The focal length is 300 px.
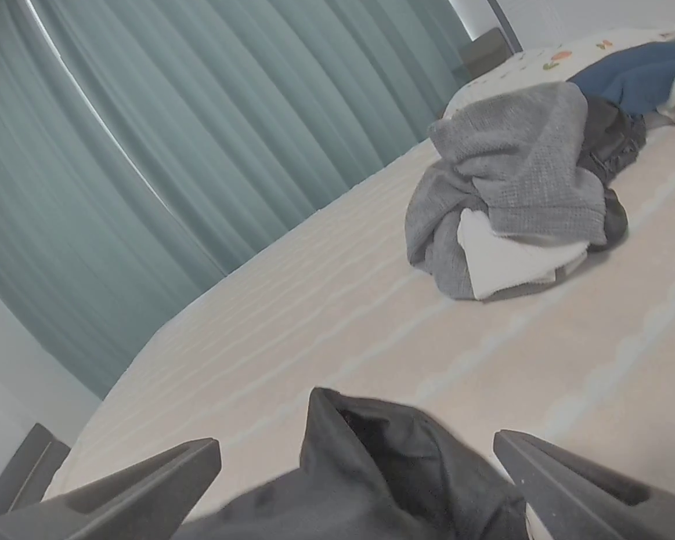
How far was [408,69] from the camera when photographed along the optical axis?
126.5 cm

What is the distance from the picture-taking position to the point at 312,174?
1.397 meters

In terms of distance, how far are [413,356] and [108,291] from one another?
1.947 meters

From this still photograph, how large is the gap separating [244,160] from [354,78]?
25.04 inches

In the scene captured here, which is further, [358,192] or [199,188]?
[199,188]

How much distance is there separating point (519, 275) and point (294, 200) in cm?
132.8

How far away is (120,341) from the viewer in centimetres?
168.2

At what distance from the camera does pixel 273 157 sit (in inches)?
53.43

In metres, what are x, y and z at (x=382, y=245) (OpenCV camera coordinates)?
(0.070, -0.038, 0.463)

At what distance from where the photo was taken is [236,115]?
1.271 metres

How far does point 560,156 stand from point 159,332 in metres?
1.497

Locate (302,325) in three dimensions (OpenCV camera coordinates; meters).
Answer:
(-0.049, 0.076, 0.404)

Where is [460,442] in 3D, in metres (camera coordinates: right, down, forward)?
(0.070, 0.097, 0.146)

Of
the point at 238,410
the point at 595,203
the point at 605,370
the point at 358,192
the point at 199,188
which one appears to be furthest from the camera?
the point at 199,188

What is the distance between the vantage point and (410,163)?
85.6 cm

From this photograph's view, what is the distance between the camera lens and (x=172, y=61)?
1.143 m

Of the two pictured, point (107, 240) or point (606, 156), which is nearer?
point (606, 156)

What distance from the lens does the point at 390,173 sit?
902 mm

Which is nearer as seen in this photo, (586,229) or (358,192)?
(586,229)

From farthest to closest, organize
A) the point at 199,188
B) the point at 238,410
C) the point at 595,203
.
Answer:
the point at 199,188
the point at 238,410
the point at 595,203

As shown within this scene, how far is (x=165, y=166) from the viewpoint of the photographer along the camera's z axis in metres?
1.326

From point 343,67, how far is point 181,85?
0.751 m

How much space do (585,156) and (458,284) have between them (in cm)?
19.3
